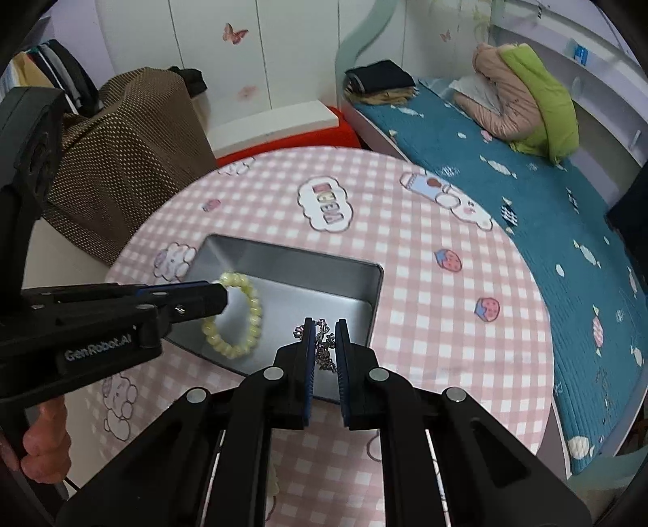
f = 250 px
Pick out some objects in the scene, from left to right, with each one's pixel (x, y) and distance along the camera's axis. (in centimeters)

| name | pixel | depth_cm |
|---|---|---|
| folded black clothing | [195, 84] | 78.4 |
| gray metal tray | [292, 285] | 23.4 |
| folded black clothing | [382, 76] | 94.0 |
| brown patterned cloth | [395, 96] | 98.9 |
| white pillow | [476, 86] | 86.3 |

